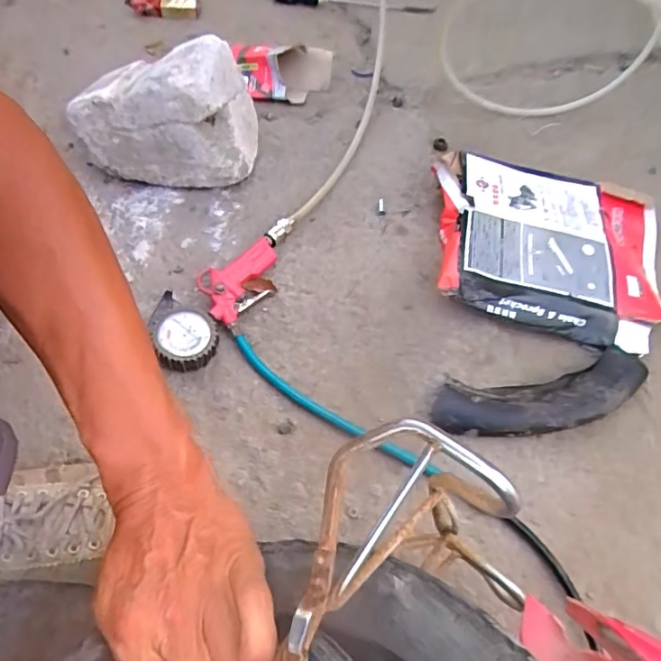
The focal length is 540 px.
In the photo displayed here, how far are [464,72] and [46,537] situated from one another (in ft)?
2.831

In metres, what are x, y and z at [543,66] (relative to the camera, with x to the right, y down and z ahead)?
(0.353, -0.439, 0.895)

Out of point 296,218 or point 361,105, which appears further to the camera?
point 361,105

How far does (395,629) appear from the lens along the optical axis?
0.298 m

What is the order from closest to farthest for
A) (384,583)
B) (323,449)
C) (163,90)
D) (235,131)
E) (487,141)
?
(384,583), (323,449), (163,90), (235,131), (487,141)

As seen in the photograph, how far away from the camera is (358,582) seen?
29.5cm

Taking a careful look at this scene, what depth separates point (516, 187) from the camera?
733mm

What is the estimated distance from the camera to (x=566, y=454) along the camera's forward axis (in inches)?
22.99

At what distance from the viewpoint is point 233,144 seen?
70.7 cm

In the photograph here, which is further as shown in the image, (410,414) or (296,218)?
(296,218)

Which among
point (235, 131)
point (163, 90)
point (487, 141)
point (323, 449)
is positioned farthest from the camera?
point (487, 141)

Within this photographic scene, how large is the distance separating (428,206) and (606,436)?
0.376 m

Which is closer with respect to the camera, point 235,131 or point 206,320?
point 206,320

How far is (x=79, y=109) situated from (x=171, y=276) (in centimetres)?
24.9

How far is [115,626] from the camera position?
10.96 inches

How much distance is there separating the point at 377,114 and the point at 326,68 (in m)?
0.110

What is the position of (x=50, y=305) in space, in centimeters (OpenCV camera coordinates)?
(-16.7, -1.5, 32.1)

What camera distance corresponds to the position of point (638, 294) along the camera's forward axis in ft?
2.189

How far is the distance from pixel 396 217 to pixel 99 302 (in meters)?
0.485

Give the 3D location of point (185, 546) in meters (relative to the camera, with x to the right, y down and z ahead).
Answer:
(-0.082, 0.123, 0.305)

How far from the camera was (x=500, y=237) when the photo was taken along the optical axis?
680 mm

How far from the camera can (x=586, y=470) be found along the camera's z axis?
0.575 metres

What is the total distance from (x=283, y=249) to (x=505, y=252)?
280 millimetres
